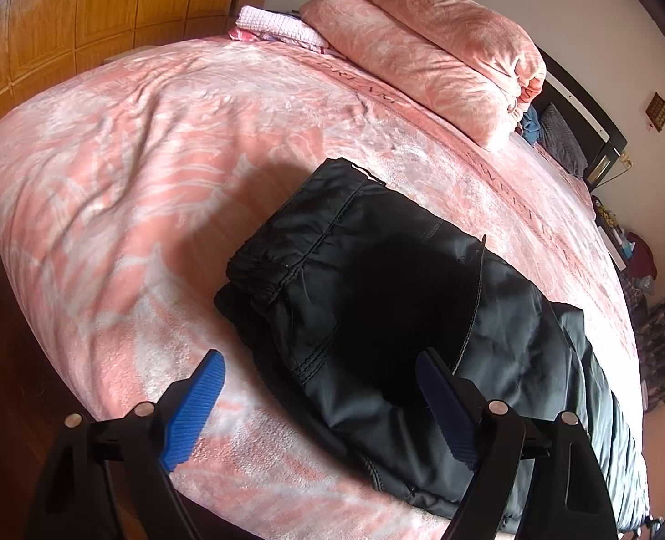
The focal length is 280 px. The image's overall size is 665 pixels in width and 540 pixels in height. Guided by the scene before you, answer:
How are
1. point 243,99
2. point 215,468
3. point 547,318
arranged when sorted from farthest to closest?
point 243,99, point 547,318, point 215,468

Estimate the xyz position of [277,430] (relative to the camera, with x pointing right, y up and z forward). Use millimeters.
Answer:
(-29, -87, 131)

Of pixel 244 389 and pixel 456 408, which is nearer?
pixel 456 408

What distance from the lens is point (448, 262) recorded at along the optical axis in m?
0.189

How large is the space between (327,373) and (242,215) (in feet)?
0.454

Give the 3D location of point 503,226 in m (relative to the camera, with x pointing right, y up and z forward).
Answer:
(0.259, 0.066, 0.362)

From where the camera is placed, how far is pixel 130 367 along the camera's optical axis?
0.394ft

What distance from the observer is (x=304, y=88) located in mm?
396

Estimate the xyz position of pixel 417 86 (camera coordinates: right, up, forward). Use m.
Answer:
(0.205, 0.433, 0.535)

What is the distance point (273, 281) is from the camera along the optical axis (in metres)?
0.135

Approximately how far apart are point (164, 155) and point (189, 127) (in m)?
0.055

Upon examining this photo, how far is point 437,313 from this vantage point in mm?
167

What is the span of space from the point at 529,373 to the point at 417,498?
12.3cm

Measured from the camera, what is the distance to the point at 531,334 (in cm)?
18.3

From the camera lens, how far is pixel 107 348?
119mm

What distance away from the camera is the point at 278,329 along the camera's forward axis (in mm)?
127

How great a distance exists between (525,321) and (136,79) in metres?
0.595

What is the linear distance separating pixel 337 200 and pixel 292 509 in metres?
0.195

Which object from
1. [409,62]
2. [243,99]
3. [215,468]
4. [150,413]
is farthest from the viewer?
[409,62]

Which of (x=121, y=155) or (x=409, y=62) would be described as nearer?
(x=121, y=155)

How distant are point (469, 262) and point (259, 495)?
20.5 cm

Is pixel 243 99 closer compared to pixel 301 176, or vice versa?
pixel 301 176

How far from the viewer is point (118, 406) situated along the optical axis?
0.107m
